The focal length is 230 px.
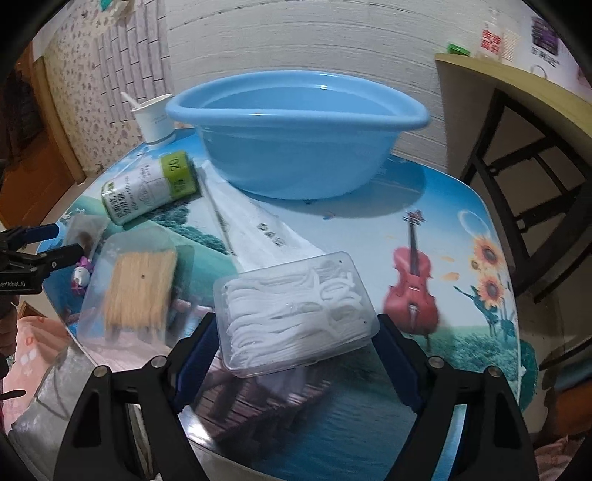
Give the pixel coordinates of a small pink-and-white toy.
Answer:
(81, 274)

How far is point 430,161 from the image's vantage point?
0.589 m

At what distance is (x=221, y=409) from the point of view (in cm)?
9.9

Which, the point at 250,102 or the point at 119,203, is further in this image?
the point at 250,102

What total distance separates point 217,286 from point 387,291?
11.2 centimetres

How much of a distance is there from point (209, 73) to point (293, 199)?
746 mm

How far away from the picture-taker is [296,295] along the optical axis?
0.370 ft

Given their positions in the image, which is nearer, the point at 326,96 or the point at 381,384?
the point at 381,384

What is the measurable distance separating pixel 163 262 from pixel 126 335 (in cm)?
6.2

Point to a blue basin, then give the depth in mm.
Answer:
(296, 137), 125 mm

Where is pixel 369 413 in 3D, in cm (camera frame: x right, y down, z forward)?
(4.1, 8.9, 9.9)

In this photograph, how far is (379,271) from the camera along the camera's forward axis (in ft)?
0.521

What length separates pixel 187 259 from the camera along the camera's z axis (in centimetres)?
16.0

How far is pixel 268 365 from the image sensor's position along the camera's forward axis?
9.3 cm

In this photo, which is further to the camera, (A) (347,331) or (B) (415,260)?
(B) (415,260)

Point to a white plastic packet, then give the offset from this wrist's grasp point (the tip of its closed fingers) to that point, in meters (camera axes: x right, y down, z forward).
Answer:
[255,229], offset (-0.030, -0.053, 0.027)

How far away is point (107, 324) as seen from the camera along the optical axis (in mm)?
114

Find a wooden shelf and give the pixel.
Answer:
(523, 79)

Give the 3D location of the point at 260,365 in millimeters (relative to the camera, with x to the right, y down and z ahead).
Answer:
(-16, 50, 92)

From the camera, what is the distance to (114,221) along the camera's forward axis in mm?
165

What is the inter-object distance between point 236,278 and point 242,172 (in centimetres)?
9.3
